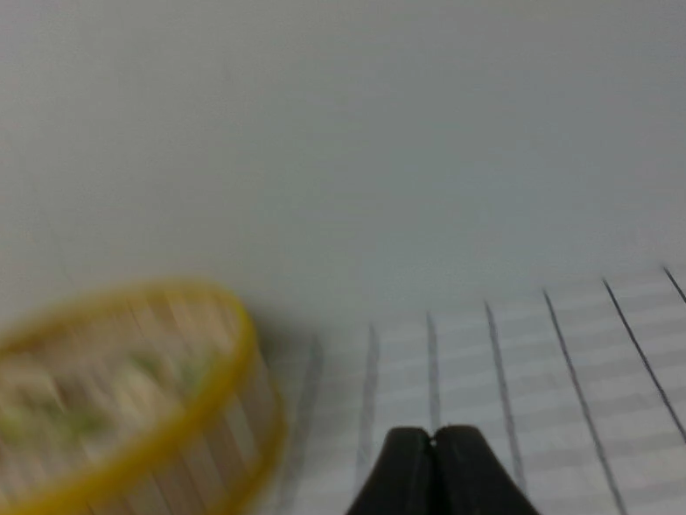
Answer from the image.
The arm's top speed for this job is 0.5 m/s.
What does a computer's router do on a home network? A router passes data between the devices at home and the internet.
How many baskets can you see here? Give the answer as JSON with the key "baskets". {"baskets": 1}
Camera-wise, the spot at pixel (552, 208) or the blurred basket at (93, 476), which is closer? The blurred basket at (93, 476)
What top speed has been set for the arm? The arm's top speed is set to 0.5 m/s.
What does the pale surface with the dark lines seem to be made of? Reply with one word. Fabric
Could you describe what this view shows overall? A blurry round basket with a yellow rim sits on the left, holding pale and greenish things that are hard to make out. It rests on a white surface with dark lines, in front of a plain grey background. A black gripper tip pokes up at the bottom edge.
